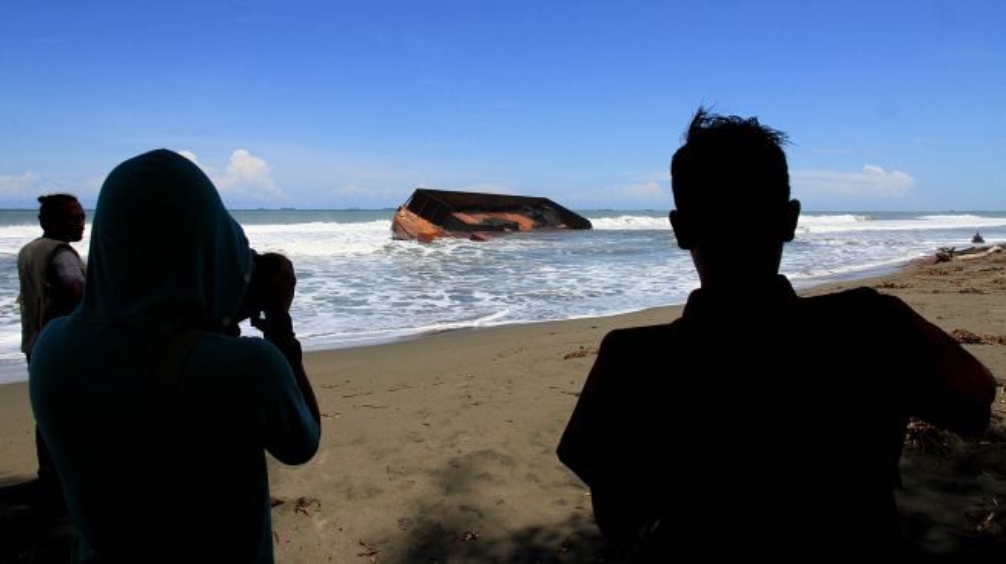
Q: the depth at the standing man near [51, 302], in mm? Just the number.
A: 4410
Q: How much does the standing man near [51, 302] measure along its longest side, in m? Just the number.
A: 1.600
